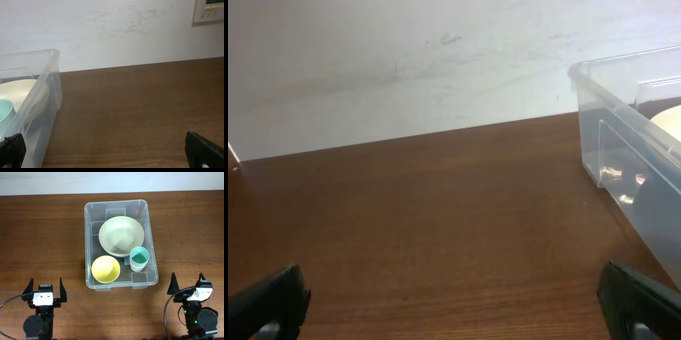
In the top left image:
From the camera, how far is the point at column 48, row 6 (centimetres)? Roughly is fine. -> 50 centimetres
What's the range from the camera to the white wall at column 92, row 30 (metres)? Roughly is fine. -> 0.55 metres
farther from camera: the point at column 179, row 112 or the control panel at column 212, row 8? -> the control panel at column 212, row 8
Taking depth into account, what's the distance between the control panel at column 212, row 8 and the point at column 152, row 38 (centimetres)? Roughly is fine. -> 20 centimetres
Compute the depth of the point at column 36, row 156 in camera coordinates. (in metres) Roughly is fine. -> 0.25 metres
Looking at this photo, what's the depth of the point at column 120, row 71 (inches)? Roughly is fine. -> 23 inches
